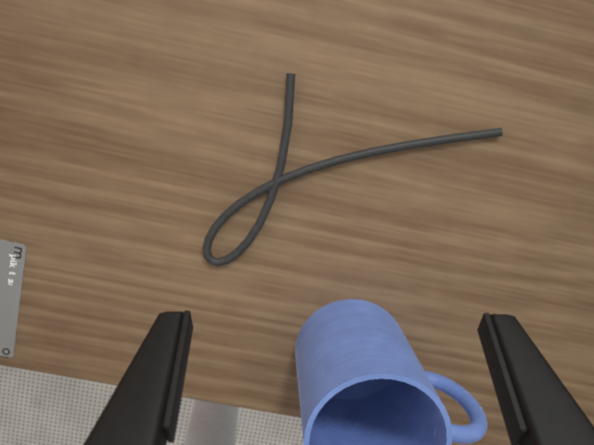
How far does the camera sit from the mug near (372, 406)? About 15.3in.
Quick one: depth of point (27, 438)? I'd say 56.6in.
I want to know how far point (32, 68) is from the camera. Roughly 13.5in from the viewpoint.
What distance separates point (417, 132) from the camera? The depth is 14.3in.
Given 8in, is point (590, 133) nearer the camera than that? nope
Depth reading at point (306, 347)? Close to 14.0in.
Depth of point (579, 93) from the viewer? 14.3in, roughly.
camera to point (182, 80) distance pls Depth: 13.8in.
